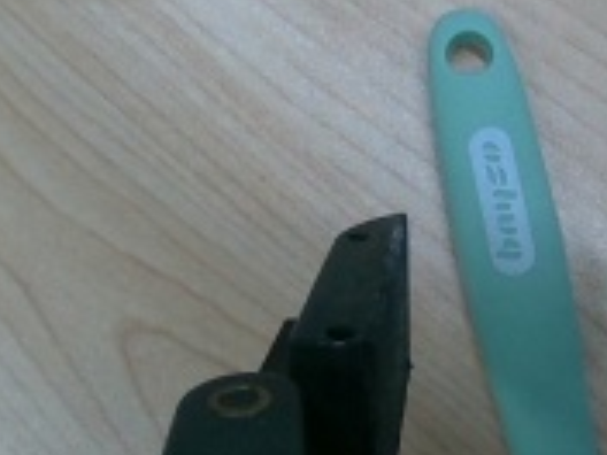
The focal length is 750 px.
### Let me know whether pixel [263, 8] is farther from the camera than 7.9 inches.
no

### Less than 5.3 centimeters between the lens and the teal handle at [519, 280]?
no

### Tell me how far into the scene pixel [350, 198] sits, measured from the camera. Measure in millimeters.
about 132 millimeters

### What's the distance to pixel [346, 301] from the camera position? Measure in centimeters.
about 7.9 centimeters

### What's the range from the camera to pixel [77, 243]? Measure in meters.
about 0.139 meters

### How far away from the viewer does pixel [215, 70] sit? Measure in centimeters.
about 13.9 centimeters

